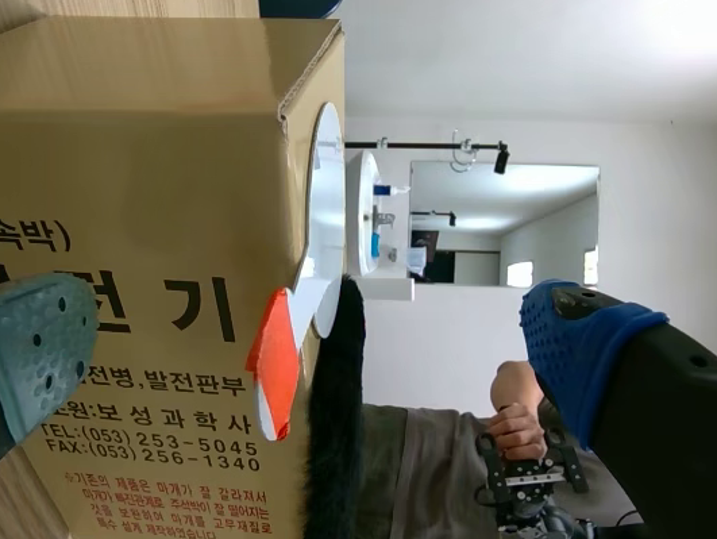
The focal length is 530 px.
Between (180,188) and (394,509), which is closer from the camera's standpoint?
(180,188)

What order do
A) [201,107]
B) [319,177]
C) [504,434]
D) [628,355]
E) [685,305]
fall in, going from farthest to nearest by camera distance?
[685,305]
[504,434]
[319,177]
[201,107]
[628,355]

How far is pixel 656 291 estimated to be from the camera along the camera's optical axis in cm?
234.0

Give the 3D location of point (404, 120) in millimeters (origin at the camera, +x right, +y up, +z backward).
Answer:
(213, 692, -2478)

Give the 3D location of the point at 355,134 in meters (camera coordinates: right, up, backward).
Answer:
(-0.013, 0.634, -2.500)

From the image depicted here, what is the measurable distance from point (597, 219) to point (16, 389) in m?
2.573

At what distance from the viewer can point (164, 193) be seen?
0.115 m

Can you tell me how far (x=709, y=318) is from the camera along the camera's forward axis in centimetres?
230.3

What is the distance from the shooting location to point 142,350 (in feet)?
0.469

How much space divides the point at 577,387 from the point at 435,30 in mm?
1837

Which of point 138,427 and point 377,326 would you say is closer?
point 138,427

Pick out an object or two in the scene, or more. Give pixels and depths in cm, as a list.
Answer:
- orange handle (273, 366): 10.6 cm

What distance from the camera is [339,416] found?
0.515 ft

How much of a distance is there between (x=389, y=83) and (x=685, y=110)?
1.243 m

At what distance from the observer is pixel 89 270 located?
12.9 centimetres

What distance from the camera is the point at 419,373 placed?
8.048 ft

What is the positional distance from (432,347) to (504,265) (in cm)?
72.8

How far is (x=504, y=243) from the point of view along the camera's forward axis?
2.898 m
